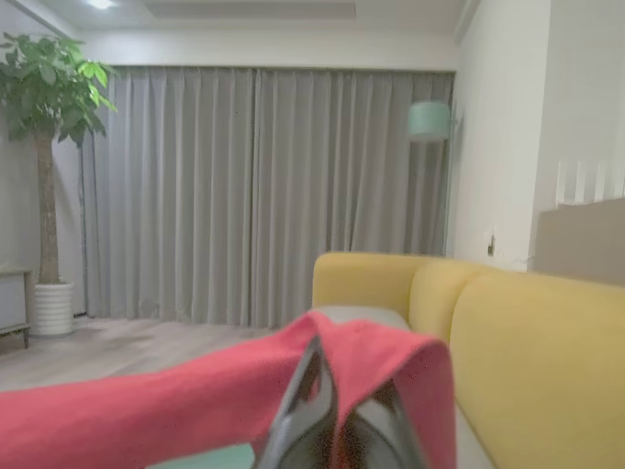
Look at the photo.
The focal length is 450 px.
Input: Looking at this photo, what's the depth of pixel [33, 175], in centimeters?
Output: Close to 339.3 cm.
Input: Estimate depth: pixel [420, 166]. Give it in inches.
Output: The camera is 146.8 in from pixel [420, 166].
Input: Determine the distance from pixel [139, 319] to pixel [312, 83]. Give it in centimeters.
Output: Around 243.8 cm.
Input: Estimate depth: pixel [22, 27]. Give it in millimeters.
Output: Estimated at 3379 mm.
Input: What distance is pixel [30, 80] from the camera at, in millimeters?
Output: The camera is 3123 mm from pixel [30, 80].
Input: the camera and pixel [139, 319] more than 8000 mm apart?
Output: no
